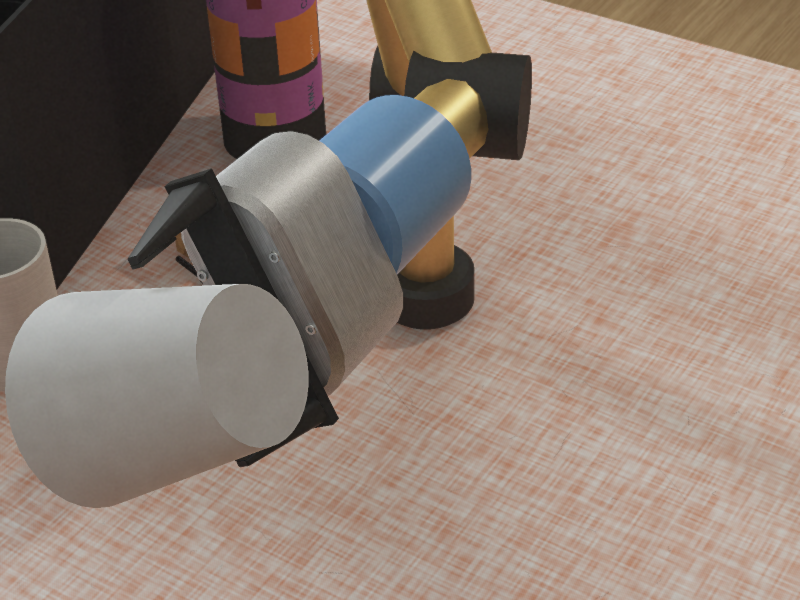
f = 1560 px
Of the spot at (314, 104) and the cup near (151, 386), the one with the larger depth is the spot at (314, 104).
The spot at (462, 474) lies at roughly 1.0 meters from the camera.
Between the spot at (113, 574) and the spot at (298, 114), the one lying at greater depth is the spot at (298, 114).
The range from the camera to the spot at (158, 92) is 1.3 meters.
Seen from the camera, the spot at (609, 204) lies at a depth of 1.2 meters.
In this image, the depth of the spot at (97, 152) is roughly 1.2 meters.
